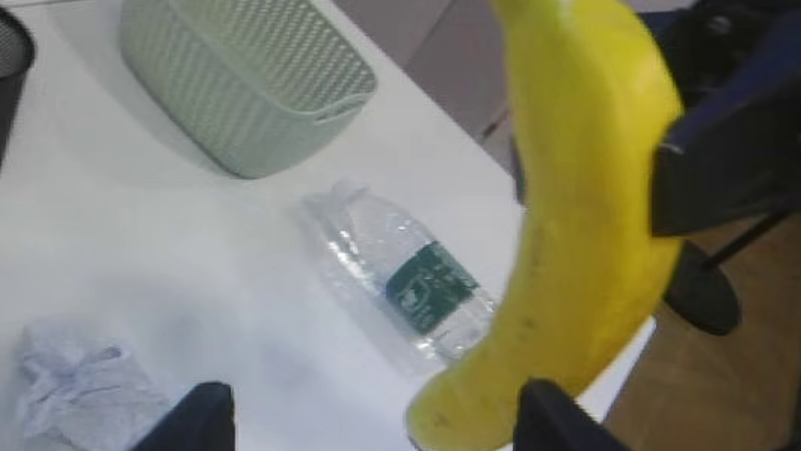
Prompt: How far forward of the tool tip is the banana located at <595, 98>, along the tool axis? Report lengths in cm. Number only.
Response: 6.3

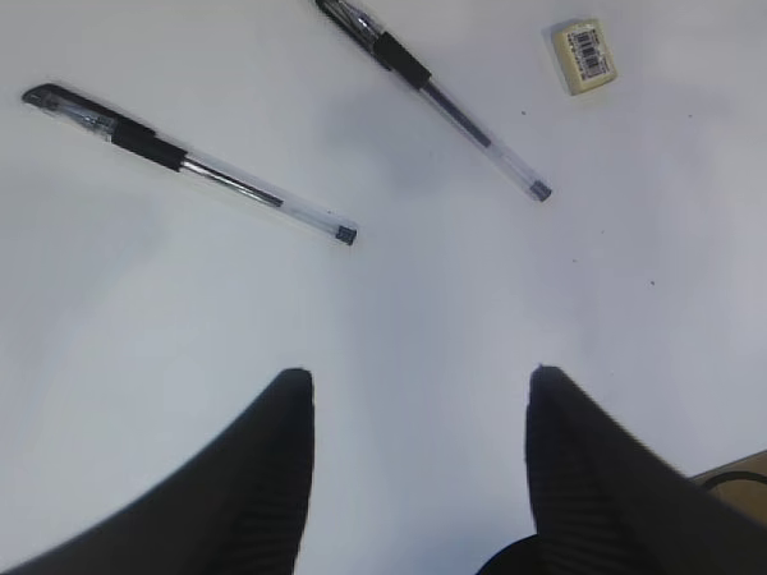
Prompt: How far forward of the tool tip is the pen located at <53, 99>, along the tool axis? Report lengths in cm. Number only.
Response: 17.0

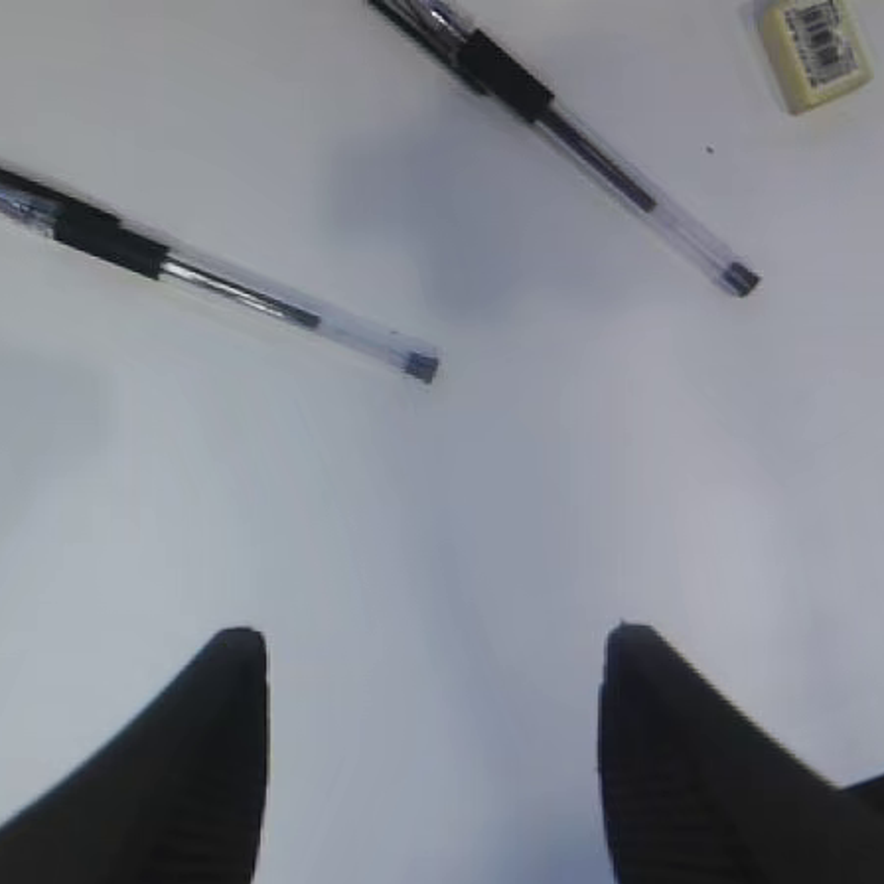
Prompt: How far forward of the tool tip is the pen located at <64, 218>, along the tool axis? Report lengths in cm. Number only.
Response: 16.9

